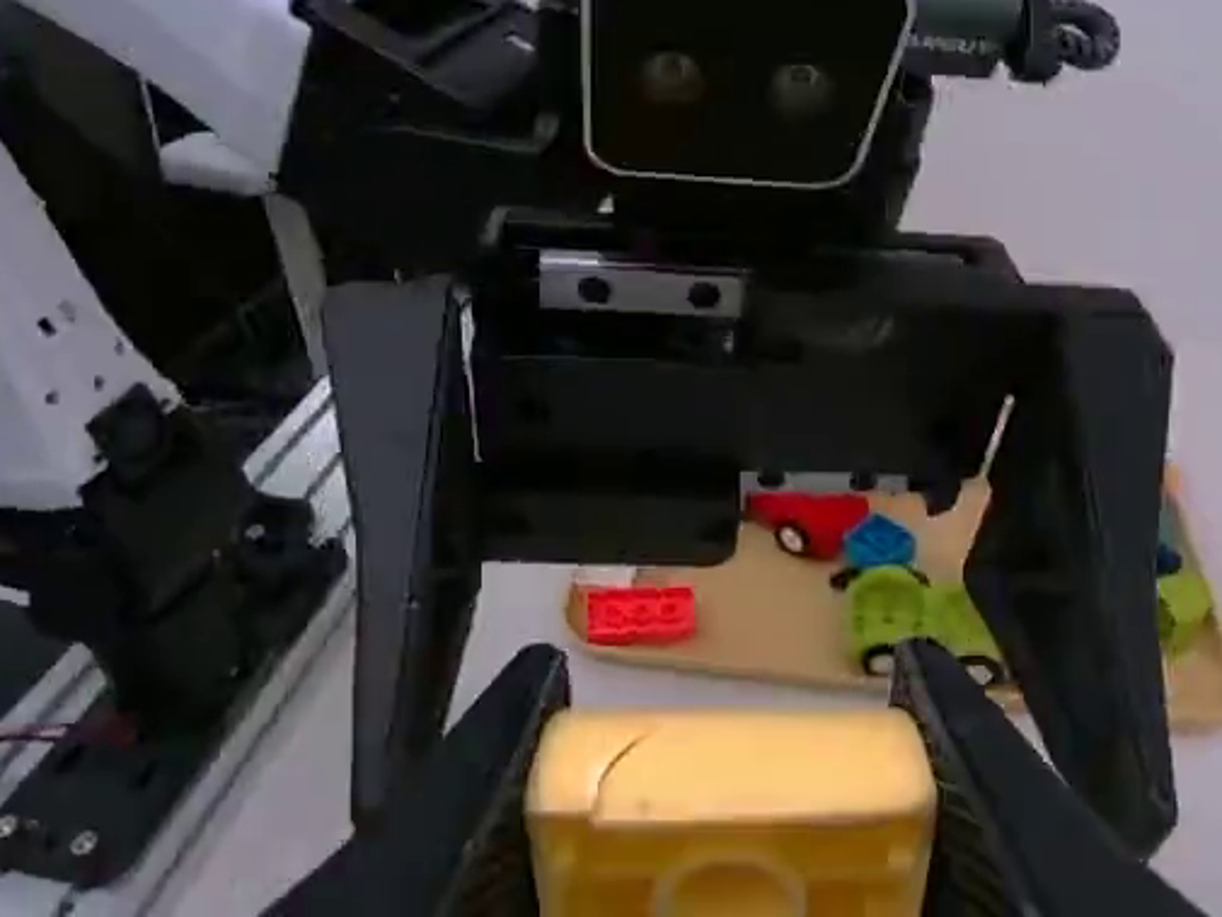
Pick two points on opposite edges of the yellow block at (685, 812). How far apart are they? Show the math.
Real size ≈ 3.0 cm
Edge pixels: (528, 812), (932, 812)
Size in the image = 932 − 528 = 404 px
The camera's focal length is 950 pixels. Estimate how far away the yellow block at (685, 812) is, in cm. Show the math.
Distance from the camera = focal length × real size / size in the image = 950 × 3.0 / 404 = 7.1 cm
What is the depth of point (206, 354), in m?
2.006
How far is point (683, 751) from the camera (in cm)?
7.4
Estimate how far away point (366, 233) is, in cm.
24.1
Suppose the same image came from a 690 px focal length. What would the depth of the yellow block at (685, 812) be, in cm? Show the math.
Distance from the camera = focal length × real size / size in the image = 690 × 3.0 / 404 = 5.1 cm
